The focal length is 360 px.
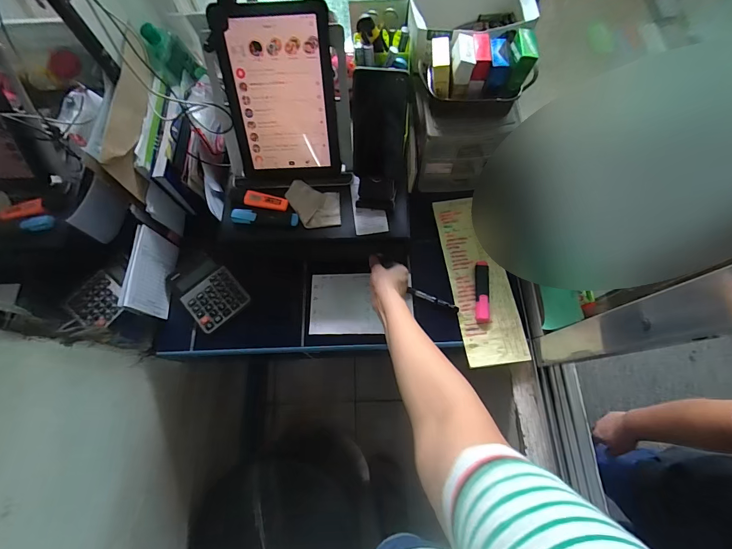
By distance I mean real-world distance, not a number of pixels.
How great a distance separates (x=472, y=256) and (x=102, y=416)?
67.8cm

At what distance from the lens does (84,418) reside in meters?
0.511

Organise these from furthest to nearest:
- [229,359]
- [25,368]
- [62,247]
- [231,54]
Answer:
[229,359] → [62,247] → [231,54] → [25,368]

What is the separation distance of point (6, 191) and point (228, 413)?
0.707 meters

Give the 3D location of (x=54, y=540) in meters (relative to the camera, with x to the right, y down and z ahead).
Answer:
(-0.401, 0.343, 0.459)

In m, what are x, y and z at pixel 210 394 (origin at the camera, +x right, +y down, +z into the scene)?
(-0.379, 0.294, 0.869)

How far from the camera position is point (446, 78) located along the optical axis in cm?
54.8

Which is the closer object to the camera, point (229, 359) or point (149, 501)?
point (149, 501)

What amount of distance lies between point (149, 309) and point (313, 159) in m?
0.396

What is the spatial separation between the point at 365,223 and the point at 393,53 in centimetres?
28.5

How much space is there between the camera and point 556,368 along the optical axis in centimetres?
64.5

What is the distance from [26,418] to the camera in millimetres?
423

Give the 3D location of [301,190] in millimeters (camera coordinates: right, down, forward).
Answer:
(-117, -152, 645)

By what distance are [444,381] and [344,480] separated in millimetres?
1100

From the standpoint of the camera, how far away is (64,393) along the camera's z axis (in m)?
0.477

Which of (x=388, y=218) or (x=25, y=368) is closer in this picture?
(x=25, y=368)

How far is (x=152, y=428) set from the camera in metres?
0.663

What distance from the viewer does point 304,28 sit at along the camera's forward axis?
52.3 centimetres

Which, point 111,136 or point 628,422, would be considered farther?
point 628,422

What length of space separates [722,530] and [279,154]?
1078mm

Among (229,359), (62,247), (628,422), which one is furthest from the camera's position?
(229,359)

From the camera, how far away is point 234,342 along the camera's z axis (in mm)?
665

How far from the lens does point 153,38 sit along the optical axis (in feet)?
2.192
